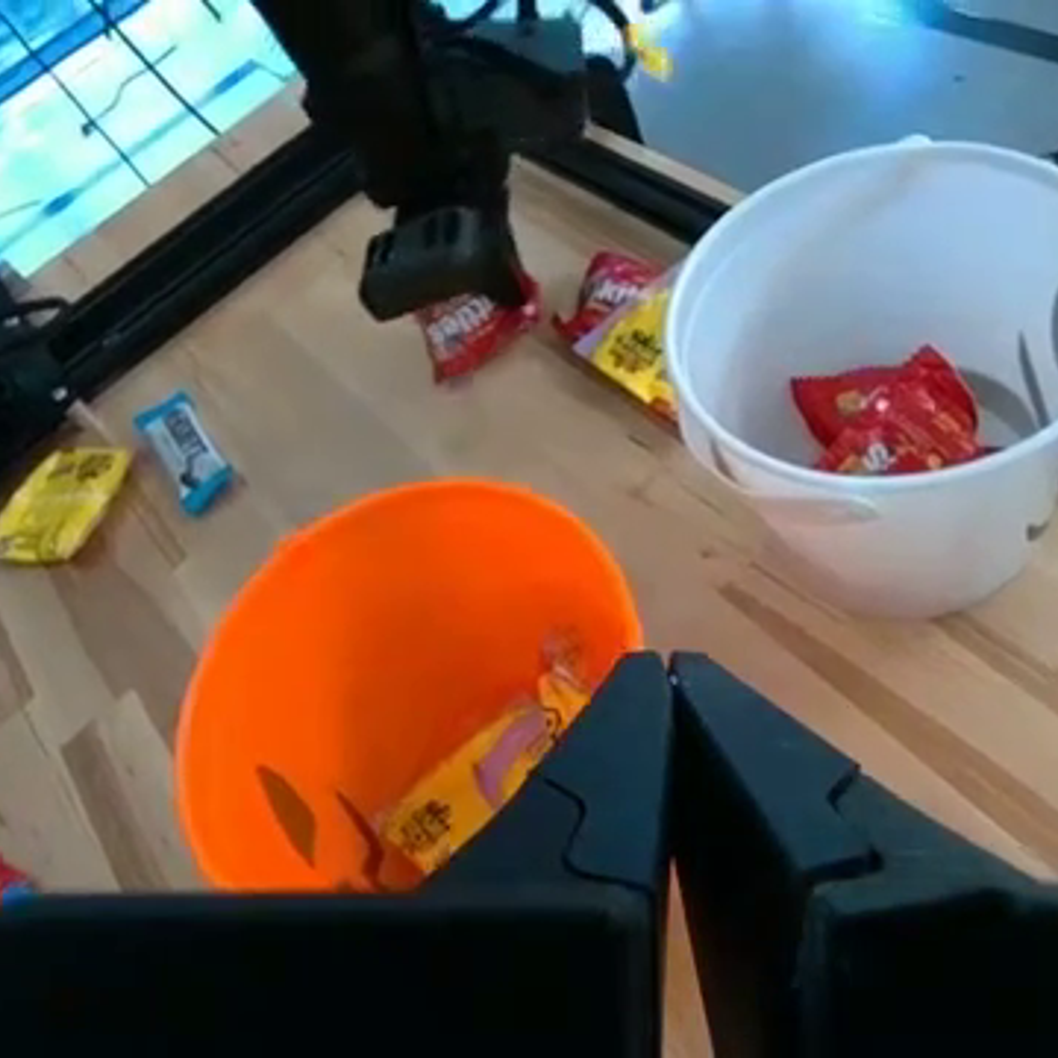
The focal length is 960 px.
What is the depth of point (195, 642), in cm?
46.3
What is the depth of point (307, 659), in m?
0.33
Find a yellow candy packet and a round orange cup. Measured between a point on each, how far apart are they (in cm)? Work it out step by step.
Yellow candy packet: pixel (48, 518), depth: about 53.2 cm
Round orange cup: pixel (386, 627), depth: about 35.0 cm
Offset across the image: about 23.2 cm
Depth offset = 53.2 - 35.0 = 18.2 cm
Straight-line distance = sqrt(offset across the image^2 + depth offset^2) = sqrt(23.2^2 + 18.2^2) = 29.5 cm
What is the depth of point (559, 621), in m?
0.34
